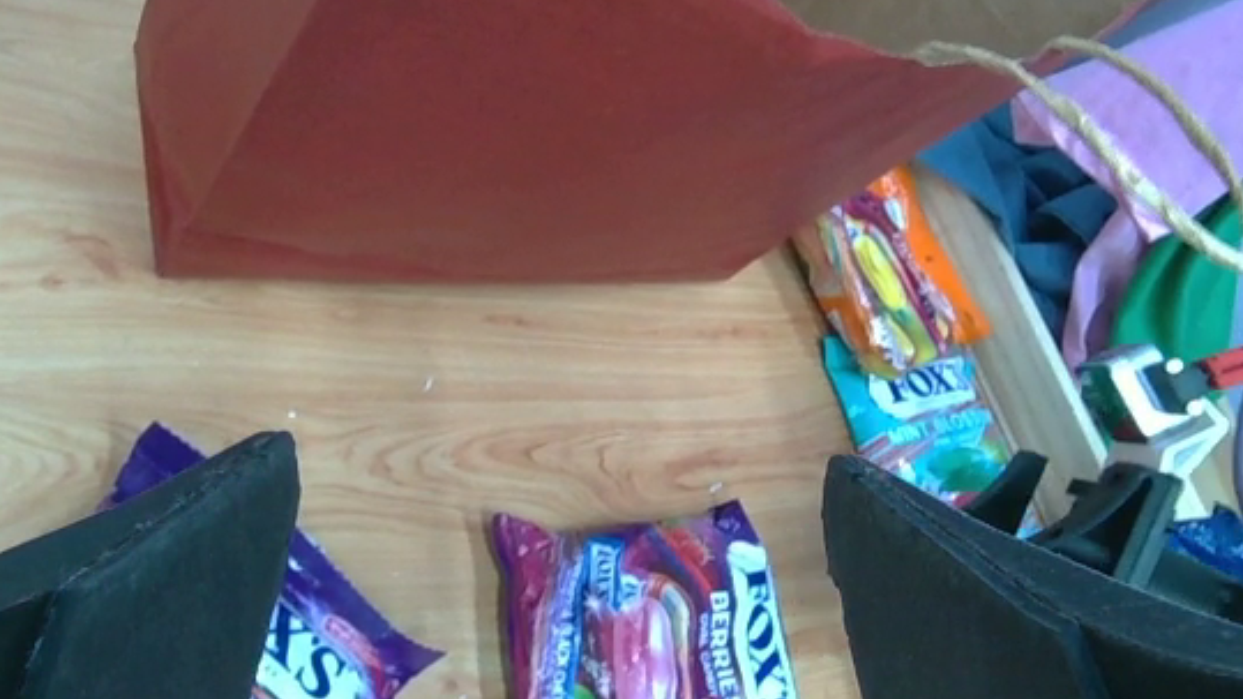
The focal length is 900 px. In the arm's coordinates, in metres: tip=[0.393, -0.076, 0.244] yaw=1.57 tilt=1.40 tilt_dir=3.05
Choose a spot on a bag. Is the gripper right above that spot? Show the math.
Bag: at (466, 33)
Where the gripper would land: (247, 664)
Offset right in the image: about -0.014 m (measured parallel to the ground, though from here the point appears right of the landing spot)
Offset up in the image: about 0.120 m
Image right, in the arm's axes = (cos(yaw), sin(yaw)) = (cos(1.57), sin(1.57)) = (0.001, 1.000)
Image up, in the arm's axes = (-sin(yaw), cos(yaw)) = (-1.000, 0.001)
Move = offset right * image right + offset up * image up = -0.014 * (0.001, 1.000) + 0.120 * (-1.000, 0.001) = (-0.120, -0.014) m
New position = tip + move = (0.393, -0.076) + (-0.120, -0.014) = (0.273, -0.090) m
Length of the move = sqrt((-0.120)^2 + (-0.014)^2) = 0.121 m
Lined up (within 0.02 m)? 0.121 >= 0.02, so no
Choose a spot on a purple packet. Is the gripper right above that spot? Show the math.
Purple packet: at (651, 667)
Where the gripper would land: (247, 664)
Offset right in the image: about 0.154 m
Offset up in the image: about 0.011 m
Image right, in the arm's axes = (cos(yaw), sin(yaw)) = (cos(1.57), sin(1.57)) = (0.001, 1.000)
Image up, in the arm's axes = (-sin(yaw), cos(yaw)) = (-1.000, 0.001)
Move = offset right * image right + offset up * image up = 0.154 * (0.001, 1.000) + 0.011 * (-1.000, 0.001) = (-0.011, 0.154) m
New position = tip + move = (0.393, -0.076) + (-0.011, 0.154) = (0.382, 0.078) m
Length of the move = sqrt((-0.011)^2 + 0.154^2) = 0.154 m
Lined up (within 0.02 m)? 0.154 >= 0.02, so no
